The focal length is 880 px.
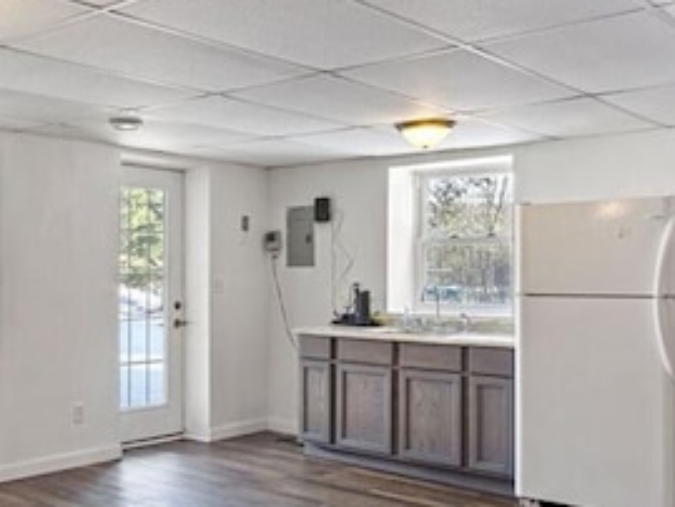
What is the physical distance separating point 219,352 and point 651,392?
3.15 metres

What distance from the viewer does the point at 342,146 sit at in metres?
6.06

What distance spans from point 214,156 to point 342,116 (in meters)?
1.90

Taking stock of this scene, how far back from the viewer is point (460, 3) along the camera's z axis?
9.54 feet

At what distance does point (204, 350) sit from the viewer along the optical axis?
6.66 metres

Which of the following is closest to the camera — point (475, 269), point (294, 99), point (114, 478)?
point (294, 99)

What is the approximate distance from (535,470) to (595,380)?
0.60m

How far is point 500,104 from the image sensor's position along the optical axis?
4.62 meters

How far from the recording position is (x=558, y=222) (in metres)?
5.05

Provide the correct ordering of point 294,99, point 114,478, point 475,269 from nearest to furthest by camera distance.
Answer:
point 294,99 < point 114,478 < point 475,269

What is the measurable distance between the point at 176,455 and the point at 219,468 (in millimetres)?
477

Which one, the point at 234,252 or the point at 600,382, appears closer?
the point at 600,382

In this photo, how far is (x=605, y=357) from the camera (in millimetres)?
4890

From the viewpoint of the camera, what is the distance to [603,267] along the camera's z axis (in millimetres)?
4924

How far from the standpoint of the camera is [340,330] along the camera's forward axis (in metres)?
6.18

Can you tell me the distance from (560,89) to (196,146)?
2.57 m

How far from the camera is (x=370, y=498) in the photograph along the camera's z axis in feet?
16.9

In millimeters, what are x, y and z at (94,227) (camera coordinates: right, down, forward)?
(-1618, -178, 5689)

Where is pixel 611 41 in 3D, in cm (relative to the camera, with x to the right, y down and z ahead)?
(96, -76, 346)

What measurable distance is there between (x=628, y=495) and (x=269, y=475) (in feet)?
6.64

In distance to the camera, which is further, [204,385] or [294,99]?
[204,385]

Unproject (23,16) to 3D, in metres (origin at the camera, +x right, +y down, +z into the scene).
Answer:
(-1.05, -0.80, 2.83)
